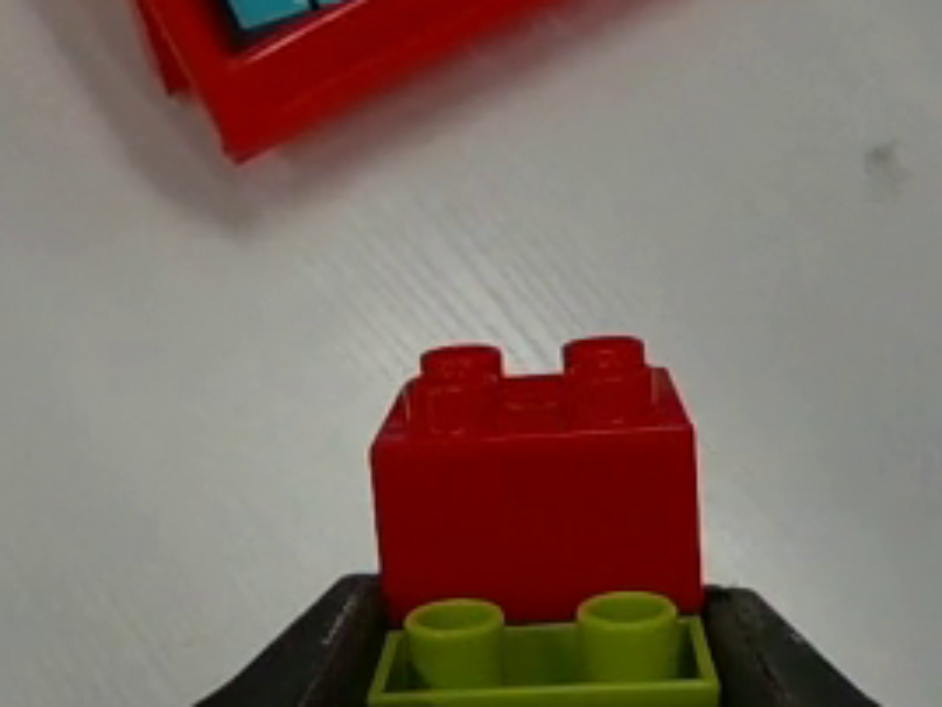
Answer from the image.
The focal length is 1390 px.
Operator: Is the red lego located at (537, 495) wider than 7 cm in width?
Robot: No
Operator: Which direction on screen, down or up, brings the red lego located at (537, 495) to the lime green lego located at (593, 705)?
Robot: Down
